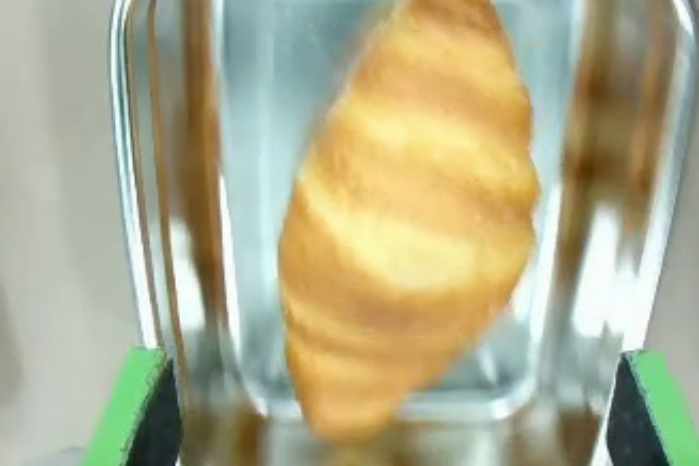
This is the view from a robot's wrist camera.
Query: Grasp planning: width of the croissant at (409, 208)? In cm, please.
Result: 6.3 centimetres
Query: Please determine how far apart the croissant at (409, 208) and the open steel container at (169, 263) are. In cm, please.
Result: 6.4 centimetres
